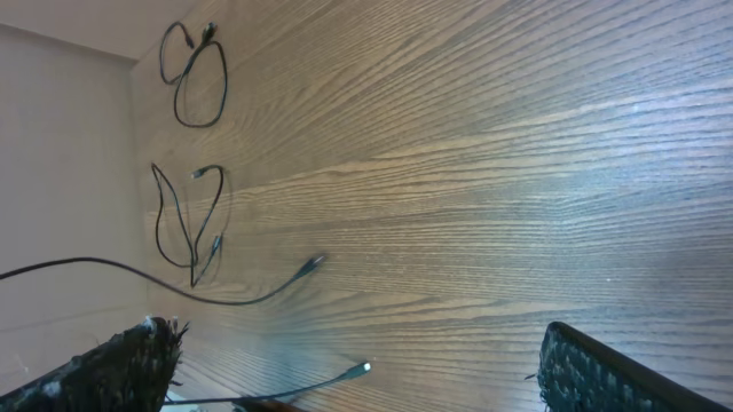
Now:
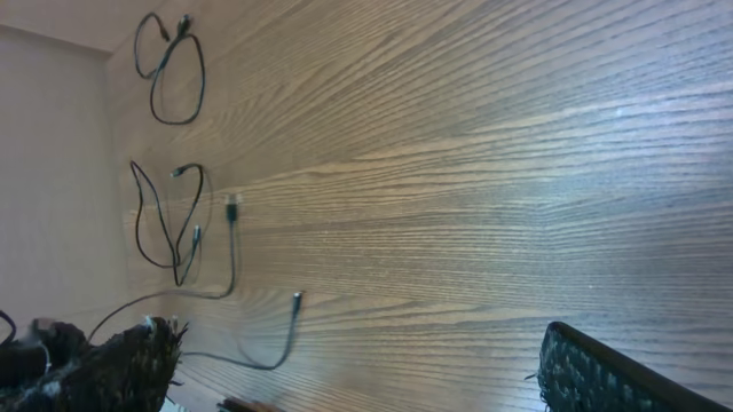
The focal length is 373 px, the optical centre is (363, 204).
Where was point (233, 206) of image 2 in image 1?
[252, 206]
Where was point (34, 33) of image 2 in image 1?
[67, 42]
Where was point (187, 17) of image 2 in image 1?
[211, 25]
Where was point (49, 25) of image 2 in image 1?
[81, 34]
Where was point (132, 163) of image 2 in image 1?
[153, 165]
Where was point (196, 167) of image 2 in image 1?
[216, 168]
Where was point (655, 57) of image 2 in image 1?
[671, 55]
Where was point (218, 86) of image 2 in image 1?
[240, 90]
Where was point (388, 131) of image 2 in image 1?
[407, 130]
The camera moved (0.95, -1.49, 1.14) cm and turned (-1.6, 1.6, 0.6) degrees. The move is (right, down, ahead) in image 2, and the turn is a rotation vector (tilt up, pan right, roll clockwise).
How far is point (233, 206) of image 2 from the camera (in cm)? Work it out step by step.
Same point in image 1: (252, 206)
Lens distortion: small
Corrected for the turn = (252, 206) rotated by (1.6, -1.6, -0.6) degrees = (241, 197)
Disparity in y = 197 - 206 = -9 px, too small to triangulate
Depth ≈ 59.9 cm
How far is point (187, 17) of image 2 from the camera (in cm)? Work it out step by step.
Same point in image 1: (211, 25)
Lens distortion: small
Corrected for the turn = (211, 25) rotated by (1.6, -1.6, -0.6) degrees = (194, 11)
Disparity in x = 194 - 187 = 7 px, too small to triangulate
Depth ≈ 64.4 cm
